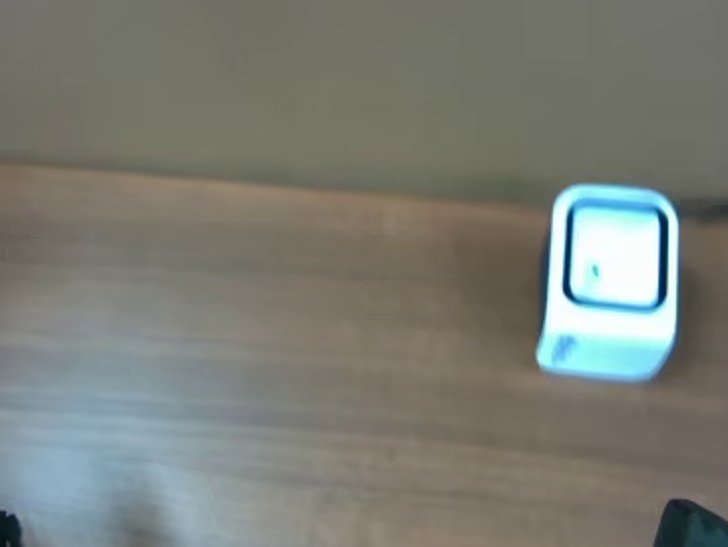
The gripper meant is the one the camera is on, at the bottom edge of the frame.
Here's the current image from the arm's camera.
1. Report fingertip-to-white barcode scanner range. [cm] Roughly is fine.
I'd put it at 42 centimetres.
